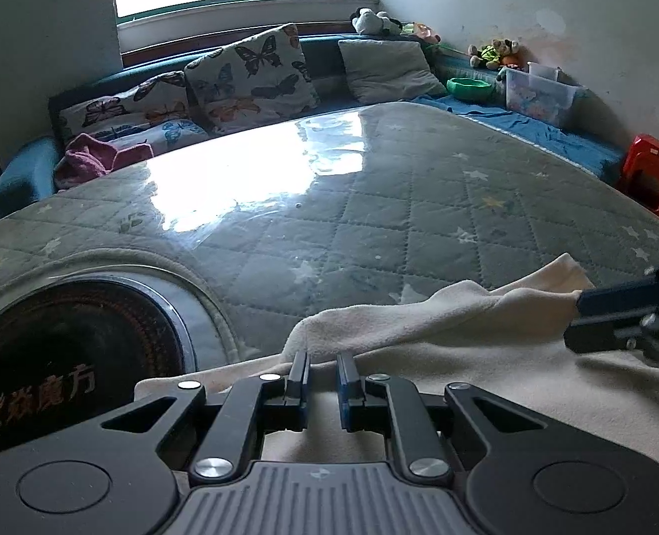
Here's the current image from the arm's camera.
**Would you say the cream cloth at (419, 335) sits under 4 inches away from the camera? Yes or no?**
No.

**If I'm looking through this camera, how far away is the round dark cooktop at (61, 355)?**
7.6 inches.

**What's the camera's distance to pixel (79, 77)?**
51.0 inches.

